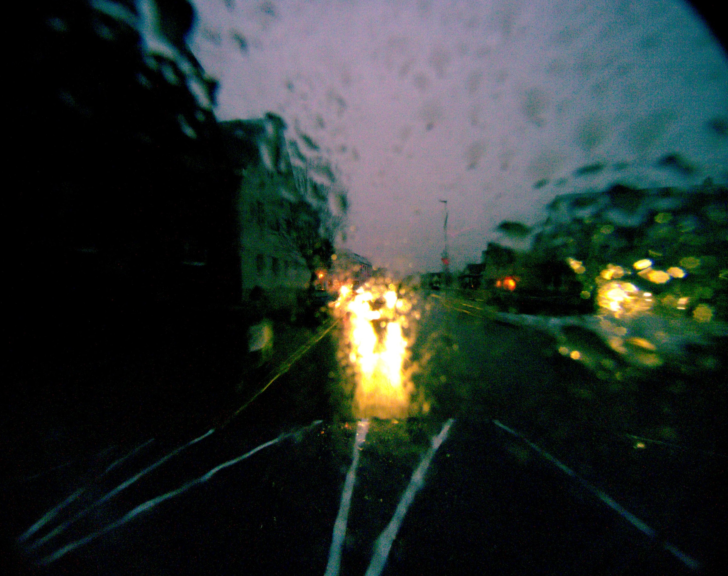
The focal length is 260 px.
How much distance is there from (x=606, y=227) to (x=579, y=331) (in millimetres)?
27213

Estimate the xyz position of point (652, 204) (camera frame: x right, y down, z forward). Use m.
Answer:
(24.88, -7.46, 22.15)

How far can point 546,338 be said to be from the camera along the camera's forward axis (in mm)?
7494

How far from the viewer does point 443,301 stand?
21.3m

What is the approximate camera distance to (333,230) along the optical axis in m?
11.0

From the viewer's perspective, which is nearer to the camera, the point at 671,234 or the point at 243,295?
the point at 243,295

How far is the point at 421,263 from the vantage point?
21775 mm

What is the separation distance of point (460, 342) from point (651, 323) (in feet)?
26.9

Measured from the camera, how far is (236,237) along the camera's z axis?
12174 mm

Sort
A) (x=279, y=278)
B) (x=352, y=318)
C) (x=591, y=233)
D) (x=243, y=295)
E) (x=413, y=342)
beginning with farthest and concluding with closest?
(x=591, y=233) → (x=279, y=278) → (x=352, y=318) → (x=243, y=295) → (x=413, y=342)

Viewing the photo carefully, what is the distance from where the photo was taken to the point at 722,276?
18.6 meters

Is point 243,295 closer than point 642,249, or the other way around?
point 243,295

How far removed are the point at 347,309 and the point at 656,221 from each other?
2512cm

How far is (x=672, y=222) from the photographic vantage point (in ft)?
62.6

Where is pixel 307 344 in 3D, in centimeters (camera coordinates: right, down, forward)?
(-175, 163, 775)

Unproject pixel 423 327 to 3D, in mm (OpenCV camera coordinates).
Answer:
(2311, 1457, 10119)

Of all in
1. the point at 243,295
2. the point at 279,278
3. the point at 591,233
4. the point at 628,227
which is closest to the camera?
the point at 243,295

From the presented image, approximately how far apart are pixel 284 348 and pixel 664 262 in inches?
1121

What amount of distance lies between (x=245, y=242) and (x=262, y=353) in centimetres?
993

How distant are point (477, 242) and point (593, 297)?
8596mm

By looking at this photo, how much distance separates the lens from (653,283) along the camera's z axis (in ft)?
68.0

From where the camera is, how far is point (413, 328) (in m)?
10.0

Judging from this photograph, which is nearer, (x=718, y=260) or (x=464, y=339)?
(x=464, y=339)
